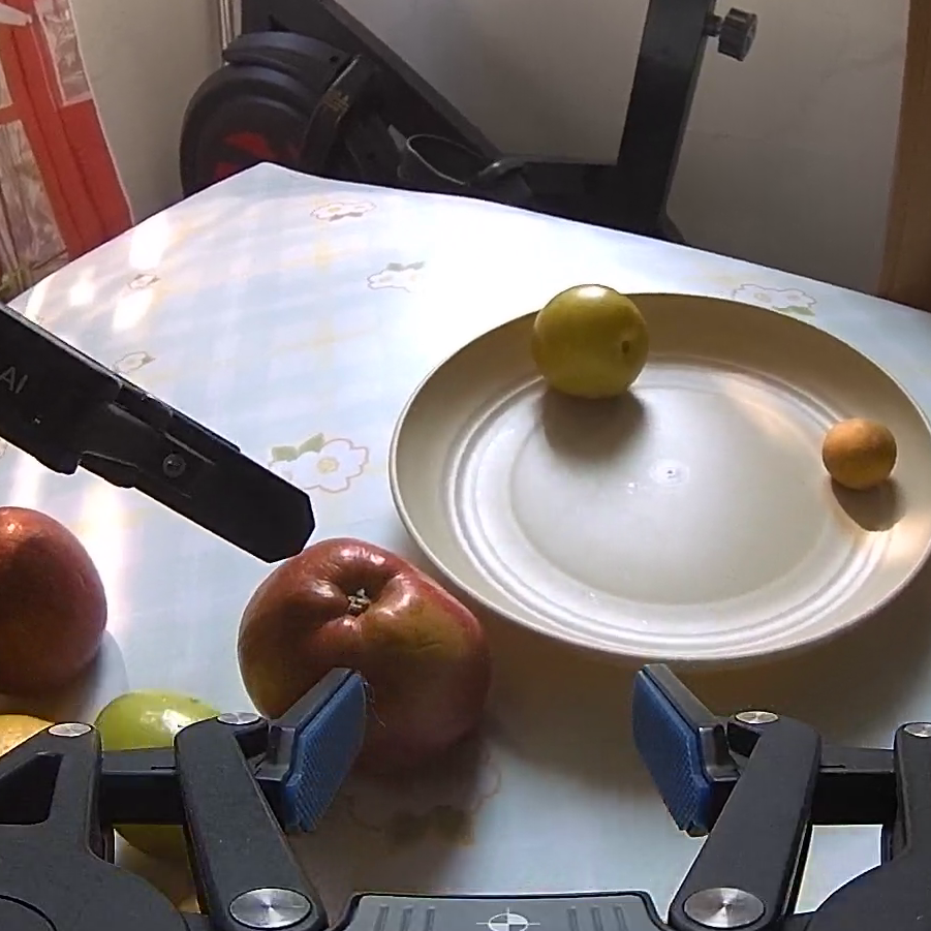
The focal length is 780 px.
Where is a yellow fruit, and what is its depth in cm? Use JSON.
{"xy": [588, 345], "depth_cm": 29.3}
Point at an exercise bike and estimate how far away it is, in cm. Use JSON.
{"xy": [313, 93], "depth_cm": 89.3}
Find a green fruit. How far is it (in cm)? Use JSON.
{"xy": [141, 718], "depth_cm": 17.4}
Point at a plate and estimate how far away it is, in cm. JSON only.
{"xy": [675, 518], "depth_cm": 26.5}
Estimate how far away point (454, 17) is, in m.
1.028
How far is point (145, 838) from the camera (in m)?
0.150
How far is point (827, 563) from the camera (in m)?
0.241
